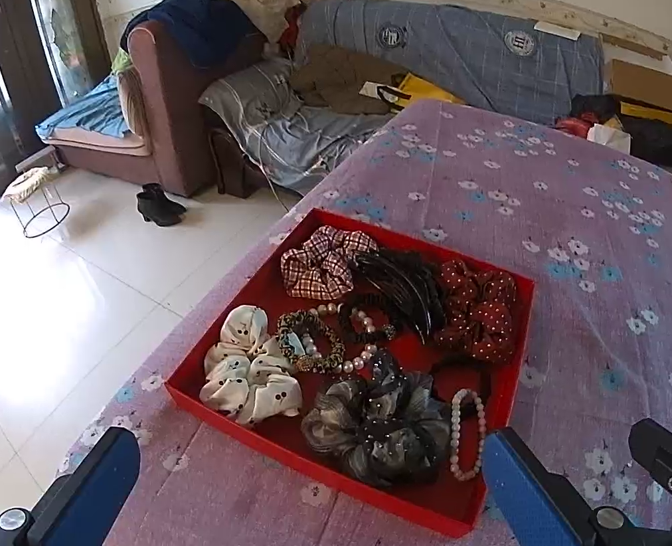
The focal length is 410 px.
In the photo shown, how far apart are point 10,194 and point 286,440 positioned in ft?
7.546

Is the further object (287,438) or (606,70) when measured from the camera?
(606,70)

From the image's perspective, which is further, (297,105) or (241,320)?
(297,105)

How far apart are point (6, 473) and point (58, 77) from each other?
3.134 m

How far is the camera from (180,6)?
4.486 ft

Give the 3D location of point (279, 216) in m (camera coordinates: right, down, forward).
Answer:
(-0.248, -0.256, 1.808)

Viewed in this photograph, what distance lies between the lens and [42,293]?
5.059 ft

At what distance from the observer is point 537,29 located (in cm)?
134.5

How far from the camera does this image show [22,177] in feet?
5.971

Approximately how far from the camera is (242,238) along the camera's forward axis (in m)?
1.717

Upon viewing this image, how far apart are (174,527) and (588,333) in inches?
15.55

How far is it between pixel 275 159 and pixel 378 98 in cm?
49.9

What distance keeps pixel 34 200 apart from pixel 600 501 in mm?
2995

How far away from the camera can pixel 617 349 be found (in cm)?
32.7

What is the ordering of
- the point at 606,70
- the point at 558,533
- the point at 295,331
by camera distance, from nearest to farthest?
1. the point at 558,533
2. the point at 295,331
3. the point at 606,70

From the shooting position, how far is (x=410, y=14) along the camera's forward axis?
1.576m

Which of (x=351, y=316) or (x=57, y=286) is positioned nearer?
(x=351, y=316)

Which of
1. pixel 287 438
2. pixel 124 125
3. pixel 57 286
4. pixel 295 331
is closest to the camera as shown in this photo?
pixel 287 438

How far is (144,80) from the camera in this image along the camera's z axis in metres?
1.516

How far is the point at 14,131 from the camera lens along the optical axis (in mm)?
2383

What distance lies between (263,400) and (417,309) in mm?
144

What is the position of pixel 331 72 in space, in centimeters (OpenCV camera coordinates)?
(-0.9, -91.2, 170.1)

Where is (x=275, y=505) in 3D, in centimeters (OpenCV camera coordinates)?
(-3.9, 15.6, 24.1)
